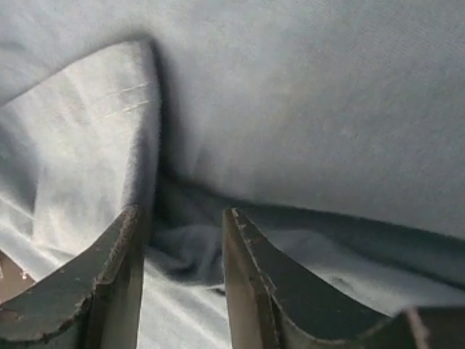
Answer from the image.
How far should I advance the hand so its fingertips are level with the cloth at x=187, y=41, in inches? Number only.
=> 2.1
